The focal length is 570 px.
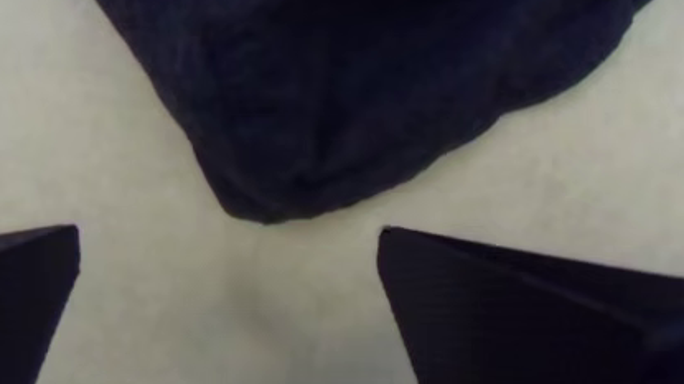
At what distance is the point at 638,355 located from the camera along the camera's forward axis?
0.050 m

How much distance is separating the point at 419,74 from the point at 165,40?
0.064m

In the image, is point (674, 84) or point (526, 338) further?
point (674, 84)

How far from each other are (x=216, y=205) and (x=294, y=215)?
0.023 metres

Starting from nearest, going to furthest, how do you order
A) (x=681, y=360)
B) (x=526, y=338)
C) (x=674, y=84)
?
(x=681, y=360) → (x=526, y=338) → (x=674, y=84)

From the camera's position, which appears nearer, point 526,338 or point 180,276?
point 526,338

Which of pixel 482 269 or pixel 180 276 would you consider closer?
pixel 482 269

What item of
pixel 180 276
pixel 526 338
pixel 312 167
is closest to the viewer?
pixel 526 338

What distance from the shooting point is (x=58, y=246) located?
96 mm

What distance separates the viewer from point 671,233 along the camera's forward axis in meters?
0.197

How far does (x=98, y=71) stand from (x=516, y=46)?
11.4 cm

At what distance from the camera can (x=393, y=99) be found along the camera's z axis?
14.2 cm

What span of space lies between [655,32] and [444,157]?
0.311 ft

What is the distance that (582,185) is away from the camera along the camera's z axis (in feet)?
0.597

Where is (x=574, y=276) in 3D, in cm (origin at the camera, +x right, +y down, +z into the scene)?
(3.1, 1.2, 7.0)

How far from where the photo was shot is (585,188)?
183 mm

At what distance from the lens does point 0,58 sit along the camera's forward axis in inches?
5.35

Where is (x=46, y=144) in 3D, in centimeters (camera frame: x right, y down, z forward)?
(-8.3, -1.2, 14.4)

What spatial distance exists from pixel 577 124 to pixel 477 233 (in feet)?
0.161

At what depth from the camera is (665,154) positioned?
188mm

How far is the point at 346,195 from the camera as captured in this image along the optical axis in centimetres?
15.2

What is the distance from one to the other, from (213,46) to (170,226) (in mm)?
61

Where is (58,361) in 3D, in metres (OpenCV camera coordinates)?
(-0.087, 0.058, 0.160)
